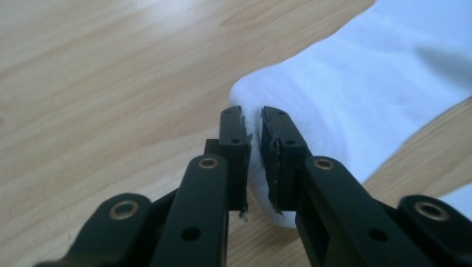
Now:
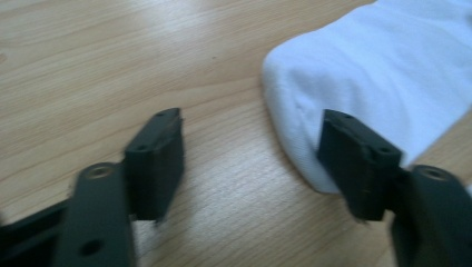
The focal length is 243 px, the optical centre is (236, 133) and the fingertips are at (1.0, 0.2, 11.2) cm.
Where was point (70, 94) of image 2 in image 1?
[62, 153]
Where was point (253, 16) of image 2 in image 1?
[218, 60]
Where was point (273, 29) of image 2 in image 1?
[236, 73]
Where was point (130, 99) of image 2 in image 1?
[113, 155]
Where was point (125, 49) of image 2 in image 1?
[106, 104]
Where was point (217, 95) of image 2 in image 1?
[187, 146]
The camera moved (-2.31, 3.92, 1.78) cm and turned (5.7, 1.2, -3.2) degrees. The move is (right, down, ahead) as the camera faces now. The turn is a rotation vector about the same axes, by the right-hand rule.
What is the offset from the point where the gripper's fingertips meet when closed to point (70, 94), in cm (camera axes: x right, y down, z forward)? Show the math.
In image 1: (62, 153)
Lens distortion: small
Without the rotation = (62, 153) rotated by (-5.7, -1.2, 3.2) degrees = (51, 168)
Disparity in y = 168 - 94 = 74 px
Pixels from centre = 168 - 133 = 35 px
Depth = (focal length · move down - pixels from centre · move ahead) / disparity = (243 · 3.92 - 35 · 1.78) / 74 = (952.56 - 62.3) / 74 = 890.26 / 74 = 12.0 cm
Right of the camera = (x - centre x) · depth / focal length = (70 - 236) · 12.0 / 243 = -8.2 cm
Down from the camera = (y - centre y) · depth / focal length = (94 - 133) · 12.0 / 243 = -1.9 cm
Offset = (right, down, depth) - fingertips = (-8.2, -1.9, 12.0) - (1.0, 0.2, 11.2) = (-9.2, -2.1, 0.8) cm
Is that point where the fingertips would close? no
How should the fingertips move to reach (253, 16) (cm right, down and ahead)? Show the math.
In image 1: (218, 60)
Lens distortion: small
Without the rotation = (218, 60) rotated by (-5.7, -1.2, 3.2) degrees = (217, 85)
Disparity in y = 85 - 16 = 69 px
Pixels from centre = 85 - 133 = -48 px
Depth = (focal length · move down - pixels from centre · move ahead) / disparity = (243 · 3.92 - (-48) · 1.78) / 69 = (952.56 - (-85.44)) / 69 = 1038 / 69 = 15.0 cm
Right of the camera = (x - centre x) · depth / focal length = (253 - 236) · 15.0 / 243 = 1.0 cm
Down from the camera = (y - centre y) · depth / focal length = (16 - 133) · 15.0 / 243 = -7.2 cm
Offset = (right, down, depth) - fingertips = (1.0, -7.2, 15.0) - (1.0, 0.2, 11.2) = (0.0, -7.4, 3.8) cm
Is that point where the fingertips would close? no
